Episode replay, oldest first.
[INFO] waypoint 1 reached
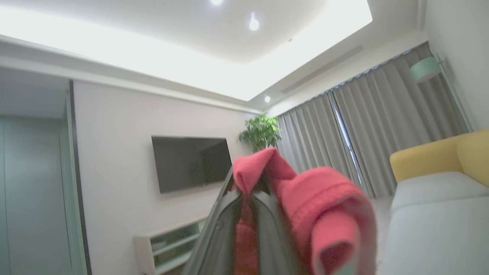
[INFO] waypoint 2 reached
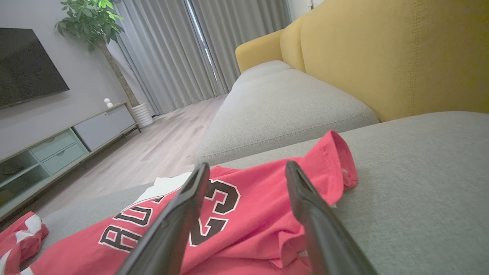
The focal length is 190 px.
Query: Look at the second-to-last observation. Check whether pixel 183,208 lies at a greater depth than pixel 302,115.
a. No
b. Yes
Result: a. No
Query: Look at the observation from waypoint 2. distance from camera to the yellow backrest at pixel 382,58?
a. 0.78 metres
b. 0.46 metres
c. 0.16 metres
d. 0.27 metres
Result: b. 0.46 metres
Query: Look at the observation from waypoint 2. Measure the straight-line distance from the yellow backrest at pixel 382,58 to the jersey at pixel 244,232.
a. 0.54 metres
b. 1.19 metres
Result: a. 0.54 metres
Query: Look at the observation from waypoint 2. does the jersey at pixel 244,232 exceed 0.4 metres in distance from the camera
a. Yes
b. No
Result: b. No
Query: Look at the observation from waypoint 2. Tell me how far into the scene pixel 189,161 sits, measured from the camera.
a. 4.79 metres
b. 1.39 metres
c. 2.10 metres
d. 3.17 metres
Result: b. 1.39 metres
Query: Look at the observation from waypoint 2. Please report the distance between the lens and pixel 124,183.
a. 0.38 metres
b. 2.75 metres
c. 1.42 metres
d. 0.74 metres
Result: c. 1.42 metres
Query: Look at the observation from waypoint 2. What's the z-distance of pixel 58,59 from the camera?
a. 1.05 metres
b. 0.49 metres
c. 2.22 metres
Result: c. 2.22 metres
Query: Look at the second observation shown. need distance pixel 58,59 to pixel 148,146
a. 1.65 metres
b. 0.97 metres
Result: a. 1.65 metres
